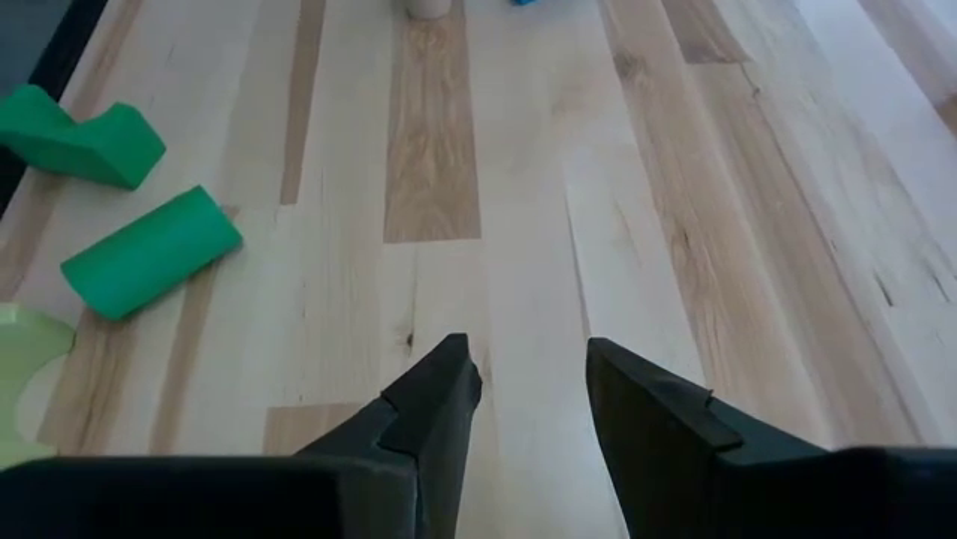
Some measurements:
In this image, the green cylinder sits on the gripper's left.
Counting only the direction the gripper points, the green cylinder is ahead of the jaw tips by 9.1 centimeters.
The fingertips would come level with the green arch after a forward move of 13.0 centimeters.
Relative to the jaws, the side-to-side position of the green arch is 19.4 centimeters to the left.
